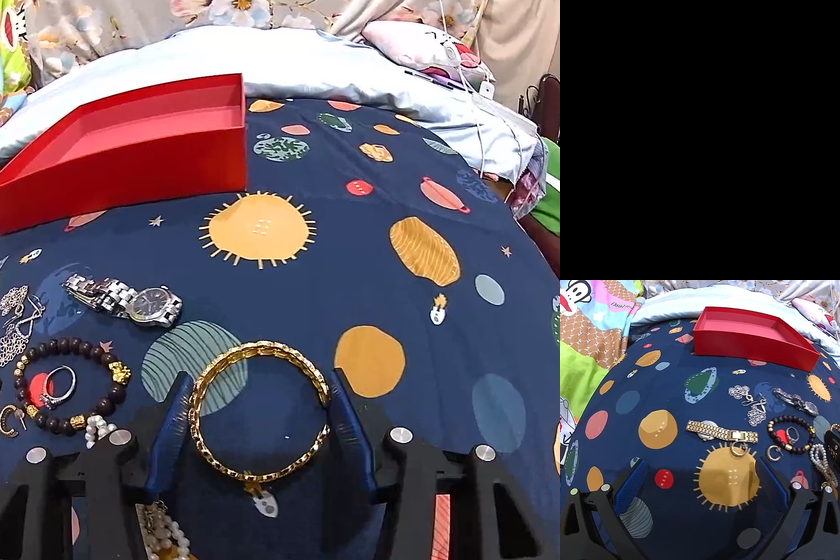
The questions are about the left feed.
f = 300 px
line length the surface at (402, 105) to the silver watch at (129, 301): 46.7 centimetres
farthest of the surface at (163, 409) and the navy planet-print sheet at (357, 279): The navy planet-print sheet at (357, 279)
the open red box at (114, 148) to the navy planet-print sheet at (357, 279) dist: 17.1 centimetres
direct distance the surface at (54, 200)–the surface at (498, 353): 31.5 centimetres
